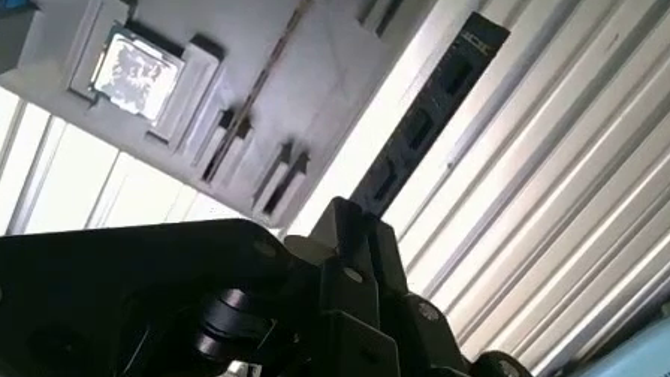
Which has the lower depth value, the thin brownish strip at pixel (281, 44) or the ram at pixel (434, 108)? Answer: The closer one is the ram.
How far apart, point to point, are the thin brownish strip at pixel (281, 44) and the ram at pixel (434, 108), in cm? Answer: About 17.5 cm apart.
